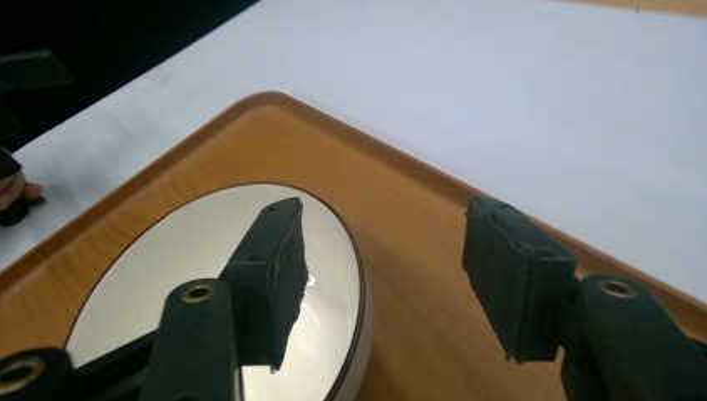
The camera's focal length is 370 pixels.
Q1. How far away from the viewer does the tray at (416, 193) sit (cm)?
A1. 22 cm.

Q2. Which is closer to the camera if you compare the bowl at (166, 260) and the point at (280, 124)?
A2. The bowl at (166, 260).

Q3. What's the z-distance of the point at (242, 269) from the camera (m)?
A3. 0.07 m.

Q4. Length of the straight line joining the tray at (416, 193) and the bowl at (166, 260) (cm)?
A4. 14 cm.

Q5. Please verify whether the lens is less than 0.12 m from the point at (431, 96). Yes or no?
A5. No.

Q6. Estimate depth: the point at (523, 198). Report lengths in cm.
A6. 20 cm.

